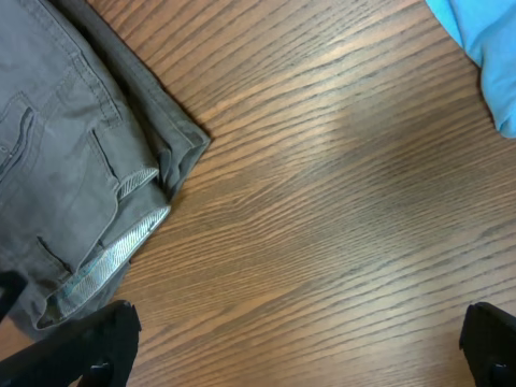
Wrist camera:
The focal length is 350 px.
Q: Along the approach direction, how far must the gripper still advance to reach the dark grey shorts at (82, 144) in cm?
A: The dark grey shorts at (82, 144): 21.2 cm.
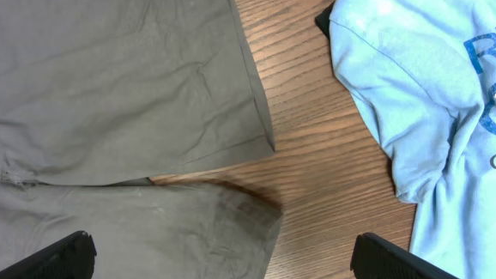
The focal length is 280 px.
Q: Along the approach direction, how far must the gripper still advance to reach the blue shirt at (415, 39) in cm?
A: The blue shirt at (415, 39): 18.8 cm.
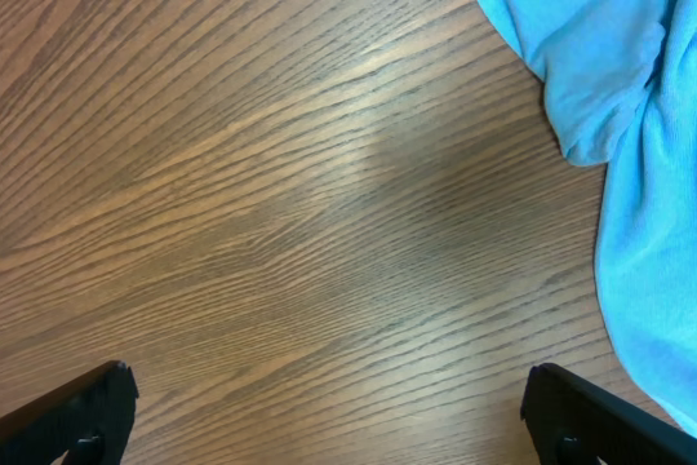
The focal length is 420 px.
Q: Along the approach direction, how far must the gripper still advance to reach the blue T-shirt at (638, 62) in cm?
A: The blue T-shirt at (638, 62): 13.0 cm.
